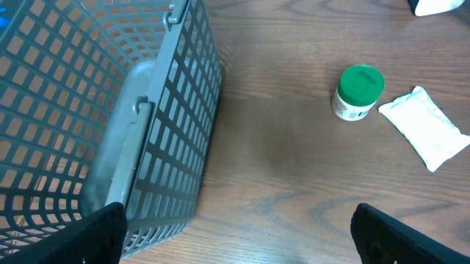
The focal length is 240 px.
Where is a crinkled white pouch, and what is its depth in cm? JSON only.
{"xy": [420, 120], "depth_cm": 40.7}
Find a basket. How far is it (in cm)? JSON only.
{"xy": [111, 74], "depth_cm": 49.9}
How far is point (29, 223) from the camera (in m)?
0.338
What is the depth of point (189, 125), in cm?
32.4
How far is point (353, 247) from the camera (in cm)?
36.7
